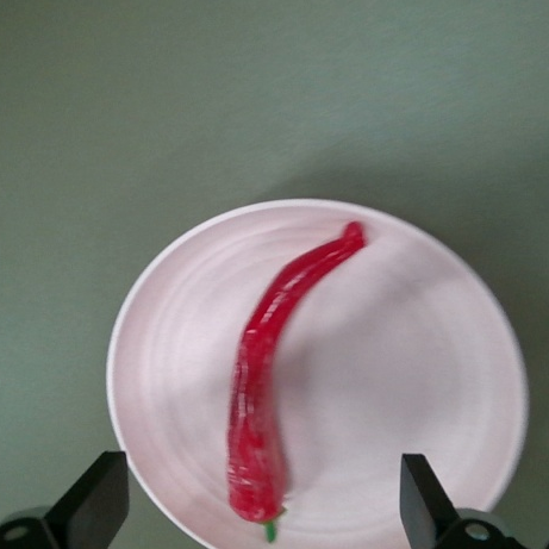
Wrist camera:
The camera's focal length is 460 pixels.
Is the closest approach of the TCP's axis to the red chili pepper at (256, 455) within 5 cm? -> yes
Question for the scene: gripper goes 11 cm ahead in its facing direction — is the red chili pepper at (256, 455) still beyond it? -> no
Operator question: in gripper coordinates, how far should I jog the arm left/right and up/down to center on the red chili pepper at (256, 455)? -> 0.9 cm to the left, then 2.8 cm down
